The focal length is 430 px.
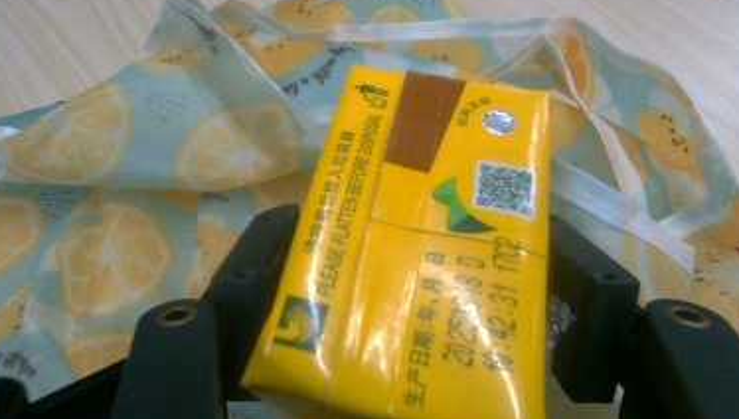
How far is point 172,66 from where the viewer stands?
0.176m

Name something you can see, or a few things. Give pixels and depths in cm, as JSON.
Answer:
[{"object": "bag", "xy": [113, 198], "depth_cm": 17.7}, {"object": "carton", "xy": [429, 297], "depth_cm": 7.3}]

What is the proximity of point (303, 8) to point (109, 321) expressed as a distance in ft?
0.556

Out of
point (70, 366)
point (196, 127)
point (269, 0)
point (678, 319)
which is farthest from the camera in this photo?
point (269, 0)

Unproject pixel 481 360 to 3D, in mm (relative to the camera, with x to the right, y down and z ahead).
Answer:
(18, 24, 68)

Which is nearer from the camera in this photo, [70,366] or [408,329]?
[408,329]

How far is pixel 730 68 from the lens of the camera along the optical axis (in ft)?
0.825

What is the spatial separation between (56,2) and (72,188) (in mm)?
165

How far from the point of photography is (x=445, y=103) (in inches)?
3.61

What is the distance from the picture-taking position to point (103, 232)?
0.563 ft

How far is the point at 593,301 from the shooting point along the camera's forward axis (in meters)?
0.073

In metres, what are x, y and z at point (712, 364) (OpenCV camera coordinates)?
(0.046, 0.021, 0.058)

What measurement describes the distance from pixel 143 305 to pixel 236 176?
0.059m

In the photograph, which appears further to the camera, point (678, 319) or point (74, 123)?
point (74, 123)

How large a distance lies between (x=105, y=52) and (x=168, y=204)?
13.3 cm

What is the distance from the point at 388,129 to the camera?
8.9 centimetres

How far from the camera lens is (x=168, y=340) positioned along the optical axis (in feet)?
0.198

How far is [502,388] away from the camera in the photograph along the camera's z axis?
0.066 meters
